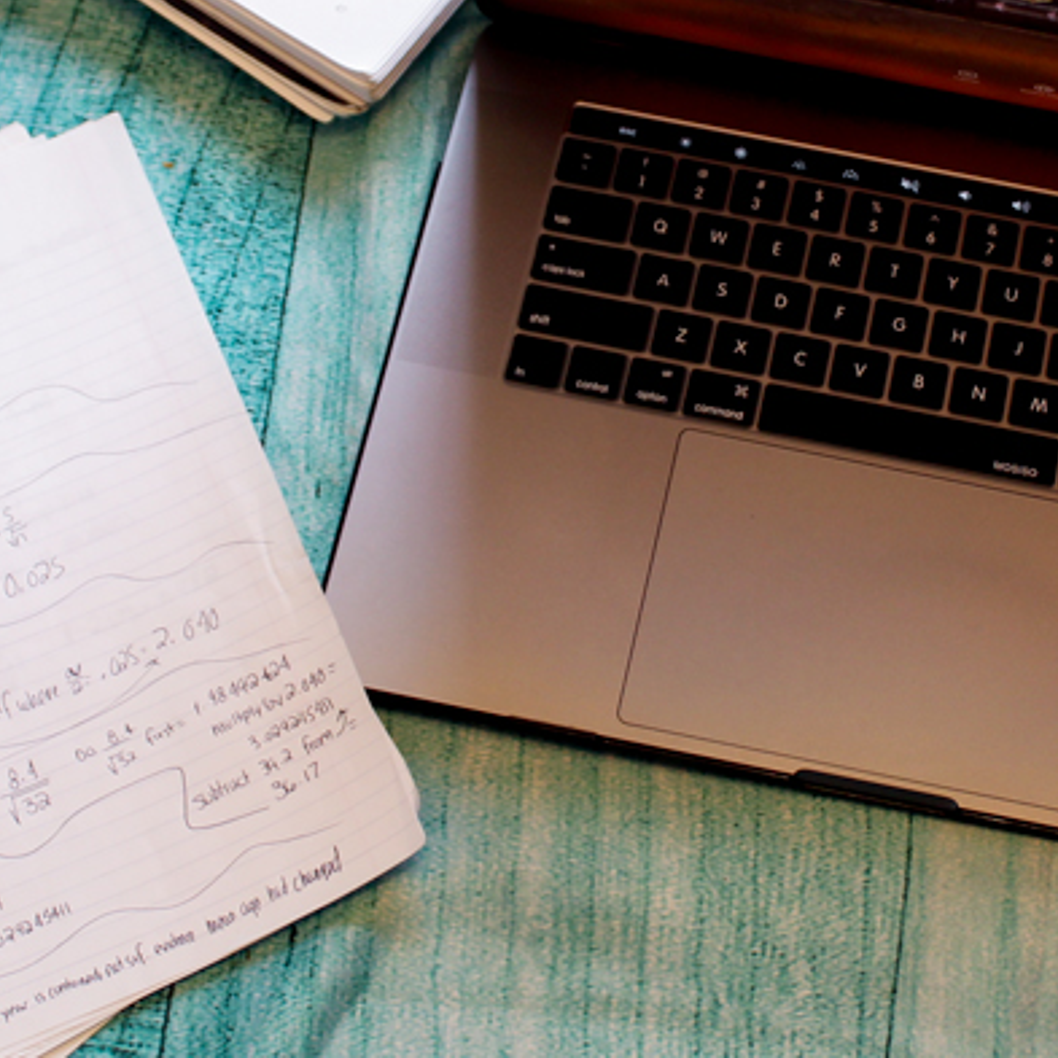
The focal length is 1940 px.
Q: How long does the space bar key seen at 908,434 measure from end to end?
A: ~3.7 inches
Q: What's the camera depth reading for the laptop seen at 962,329?
A: ~24.1 inches
